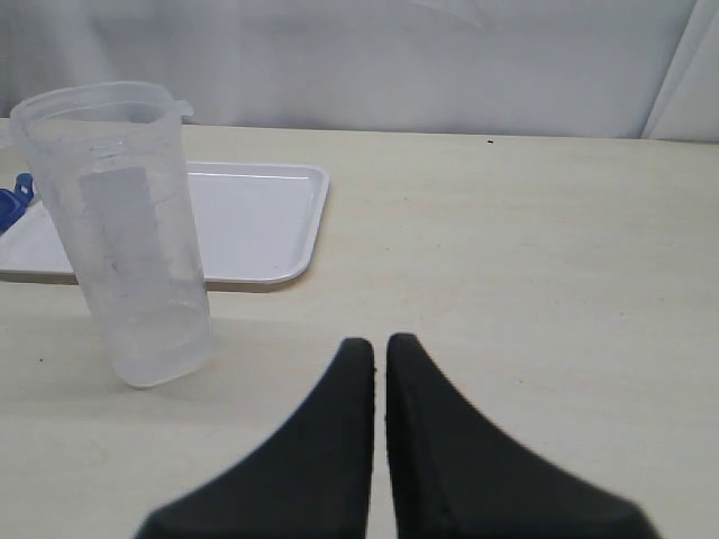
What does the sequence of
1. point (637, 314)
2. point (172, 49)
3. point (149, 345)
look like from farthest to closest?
point (172, 49) > point (637, 314) > point (149, 345)

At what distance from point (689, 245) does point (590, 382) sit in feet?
0.709

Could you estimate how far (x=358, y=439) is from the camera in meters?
0.075

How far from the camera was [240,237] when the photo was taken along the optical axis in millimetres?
493

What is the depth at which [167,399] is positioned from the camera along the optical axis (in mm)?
348

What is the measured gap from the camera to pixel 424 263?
1.547 ft

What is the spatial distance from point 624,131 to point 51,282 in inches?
25.46

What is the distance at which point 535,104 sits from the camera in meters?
0.679

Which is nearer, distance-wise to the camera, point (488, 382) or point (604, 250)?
point (488, 382)

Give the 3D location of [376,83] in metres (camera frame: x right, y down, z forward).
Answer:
(0.023, -0.200, 0.677)

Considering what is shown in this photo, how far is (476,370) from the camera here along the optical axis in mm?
372

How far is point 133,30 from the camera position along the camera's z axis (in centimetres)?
66.1

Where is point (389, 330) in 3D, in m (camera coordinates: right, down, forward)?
(0.024, 0.065, 0.427)

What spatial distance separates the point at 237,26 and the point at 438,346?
46.1 centimetres

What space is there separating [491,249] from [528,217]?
0.073 meters

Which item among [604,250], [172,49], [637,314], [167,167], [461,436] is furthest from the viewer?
[172,49]

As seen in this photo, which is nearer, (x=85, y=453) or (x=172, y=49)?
(x=85, y=453)

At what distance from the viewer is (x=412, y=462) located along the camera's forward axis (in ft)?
0.247

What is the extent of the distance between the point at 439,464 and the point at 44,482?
1.013 ft

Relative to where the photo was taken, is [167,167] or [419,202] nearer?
[167,167]

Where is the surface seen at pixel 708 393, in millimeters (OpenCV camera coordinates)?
(227, 95, 363)

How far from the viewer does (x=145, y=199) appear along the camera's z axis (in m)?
0.287
